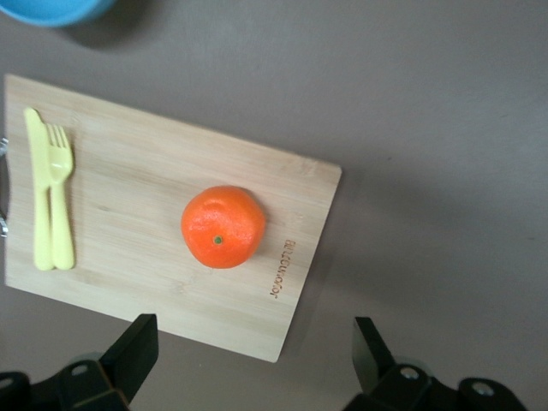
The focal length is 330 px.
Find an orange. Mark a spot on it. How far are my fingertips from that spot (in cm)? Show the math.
Where the fingertips would meet: at (255, 334), depth ≈ 16.4 cm
Orange: at (223, 223), depth ≈ 27.9 cm
Ahead = object depth − fingertip depth = 27.9 − 16.4 = 11.5 cm
Right of the fingertips ≈ -3.4 cm
Down from the fingertips ≈ -5.1 cm
Distance = √(ahead² + right² + down²) = √(11.5² + (-3.4)² + (-5.1)²) = 13.0 cm
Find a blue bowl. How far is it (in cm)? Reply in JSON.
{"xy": [38, 14], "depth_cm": 26.8}
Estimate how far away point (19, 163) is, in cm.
33.6
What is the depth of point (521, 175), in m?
0.315
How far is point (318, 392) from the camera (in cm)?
40.7
